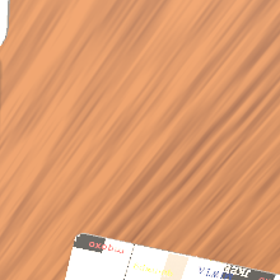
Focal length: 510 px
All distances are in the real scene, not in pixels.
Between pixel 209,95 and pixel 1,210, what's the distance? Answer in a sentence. It's about 8.0 centimeters.
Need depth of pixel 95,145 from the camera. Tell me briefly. 16.6 centimeters or so.
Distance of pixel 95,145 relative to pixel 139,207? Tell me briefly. Close to 2.7 centimeters.
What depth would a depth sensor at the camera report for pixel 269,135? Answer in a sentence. I'd estimate 16.7 centimeters.
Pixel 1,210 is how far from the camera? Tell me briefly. Close to 17.2 centimeters.
